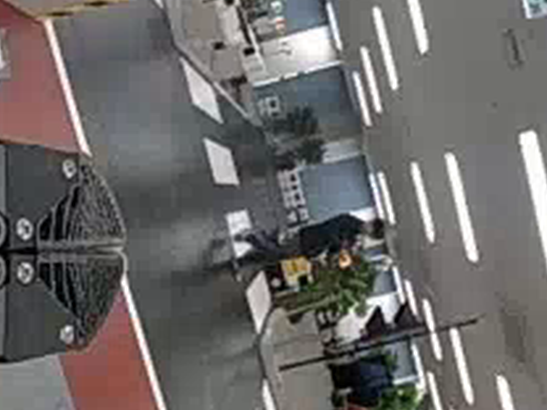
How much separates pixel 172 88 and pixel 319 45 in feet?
16.459

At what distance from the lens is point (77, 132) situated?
317.2 centimetres

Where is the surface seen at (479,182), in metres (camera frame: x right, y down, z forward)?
(2.080, -0.225, 5.628)

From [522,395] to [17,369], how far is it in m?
5.510

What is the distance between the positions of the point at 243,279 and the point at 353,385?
16.897 ft

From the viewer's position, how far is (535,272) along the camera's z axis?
4.643 m

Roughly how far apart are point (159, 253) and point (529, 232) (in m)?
2.930

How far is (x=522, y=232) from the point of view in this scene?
4.710m

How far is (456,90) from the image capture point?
18.514 feet

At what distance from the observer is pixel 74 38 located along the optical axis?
11.690 ft

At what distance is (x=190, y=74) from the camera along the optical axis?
281.31 inches

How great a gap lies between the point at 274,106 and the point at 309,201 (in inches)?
72.88

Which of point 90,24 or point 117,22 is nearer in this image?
point 90,24

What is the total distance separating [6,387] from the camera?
73.92 inches

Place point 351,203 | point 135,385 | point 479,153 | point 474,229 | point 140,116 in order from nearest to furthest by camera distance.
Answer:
1. point 135,385
2. point 140,116
3. point 479,153
4. point 474,229
5. point 351,203

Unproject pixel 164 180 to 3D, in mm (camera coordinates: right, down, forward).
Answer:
(-868, -194, 4714)

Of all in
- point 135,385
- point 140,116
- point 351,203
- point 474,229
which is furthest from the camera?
point 351,203

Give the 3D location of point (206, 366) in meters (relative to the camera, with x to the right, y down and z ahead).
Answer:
(-0.505, 1.237, 4.329)

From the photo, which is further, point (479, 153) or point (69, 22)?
point (479, 153)

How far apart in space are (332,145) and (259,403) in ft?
19.617

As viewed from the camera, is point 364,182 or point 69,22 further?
point 364,182

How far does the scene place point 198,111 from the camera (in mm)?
6983

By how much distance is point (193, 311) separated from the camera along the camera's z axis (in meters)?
4.438
